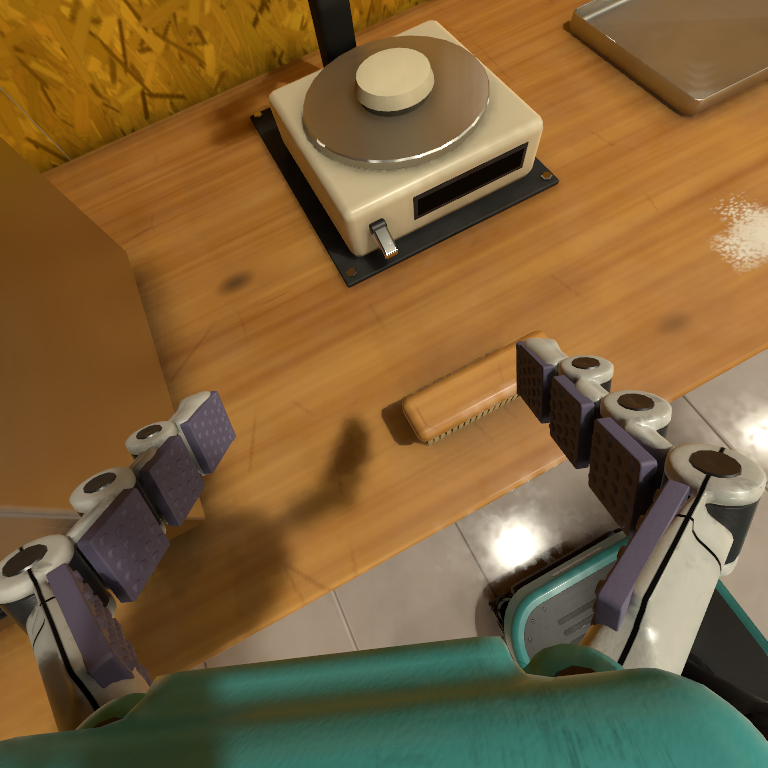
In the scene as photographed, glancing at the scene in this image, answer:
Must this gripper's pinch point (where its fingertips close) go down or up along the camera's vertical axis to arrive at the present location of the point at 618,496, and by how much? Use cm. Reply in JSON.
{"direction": "down", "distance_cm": 2.3}

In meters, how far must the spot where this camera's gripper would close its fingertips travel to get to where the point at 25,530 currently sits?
0.186

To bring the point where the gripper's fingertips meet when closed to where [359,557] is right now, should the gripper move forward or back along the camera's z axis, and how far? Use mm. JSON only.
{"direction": "forward", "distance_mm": 159}

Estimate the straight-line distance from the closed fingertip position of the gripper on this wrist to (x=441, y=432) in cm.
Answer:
15.6

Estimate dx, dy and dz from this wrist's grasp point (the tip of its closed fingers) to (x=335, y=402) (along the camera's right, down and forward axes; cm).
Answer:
(-4.0, 1.4, 20.9)

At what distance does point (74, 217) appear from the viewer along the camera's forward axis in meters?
0.355

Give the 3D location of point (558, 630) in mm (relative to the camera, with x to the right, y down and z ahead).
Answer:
(376, 531, 821)

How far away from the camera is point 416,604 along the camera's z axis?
1079 millimetres

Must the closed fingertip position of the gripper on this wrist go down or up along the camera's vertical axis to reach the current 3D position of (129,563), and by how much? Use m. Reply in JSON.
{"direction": "down", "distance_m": 0.041}

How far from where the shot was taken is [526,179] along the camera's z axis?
16.54 inches

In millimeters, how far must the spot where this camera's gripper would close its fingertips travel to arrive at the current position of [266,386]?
248

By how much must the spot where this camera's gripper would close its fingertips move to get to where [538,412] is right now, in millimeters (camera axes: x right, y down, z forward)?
(59, 7, -19)

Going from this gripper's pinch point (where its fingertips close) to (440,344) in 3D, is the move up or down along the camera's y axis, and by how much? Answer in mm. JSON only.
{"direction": "up", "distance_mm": 41}

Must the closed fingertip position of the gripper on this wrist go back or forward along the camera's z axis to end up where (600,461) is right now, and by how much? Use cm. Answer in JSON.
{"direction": "back", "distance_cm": 5.5}

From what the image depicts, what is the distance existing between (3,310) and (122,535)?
0.216 meters

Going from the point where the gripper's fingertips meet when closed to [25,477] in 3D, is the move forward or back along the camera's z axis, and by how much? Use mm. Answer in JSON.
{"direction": "forward", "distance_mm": 33}

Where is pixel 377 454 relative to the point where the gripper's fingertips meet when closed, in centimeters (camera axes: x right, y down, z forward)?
(0.0, 5.9, 18.7)

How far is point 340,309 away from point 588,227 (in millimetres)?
271

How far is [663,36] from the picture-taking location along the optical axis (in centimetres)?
48.2

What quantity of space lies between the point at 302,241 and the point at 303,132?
106 millimetres
